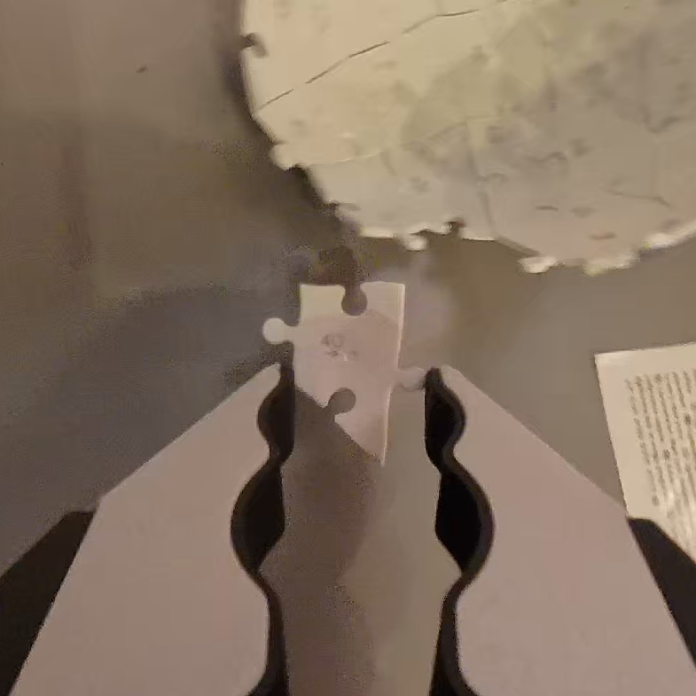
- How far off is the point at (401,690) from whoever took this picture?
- 6.1 in from the camera.
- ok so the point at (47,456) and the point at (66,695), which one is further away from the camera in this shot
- I'd go with the point at (47,456).
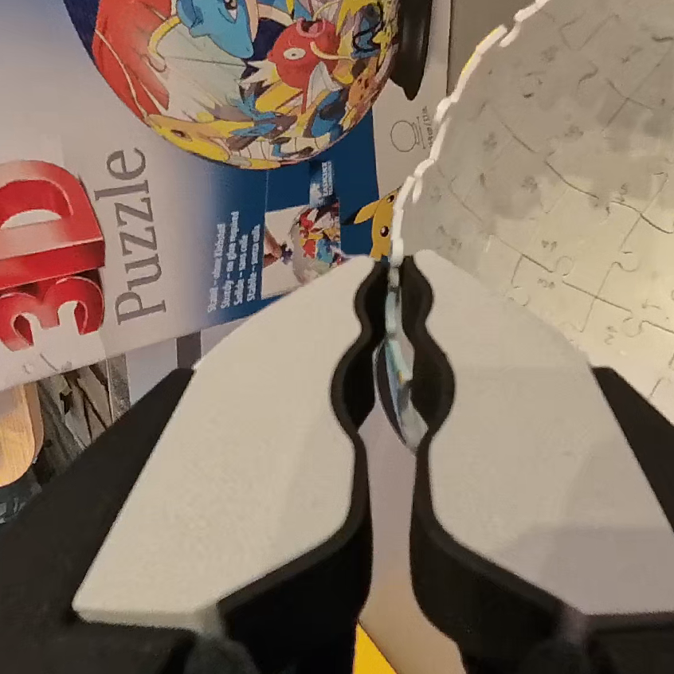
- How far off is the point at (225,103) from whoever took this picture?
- 7.9 in from the camera.
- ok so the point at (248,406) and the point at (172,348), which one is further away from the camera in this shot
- I'd go with the point at (172,348).
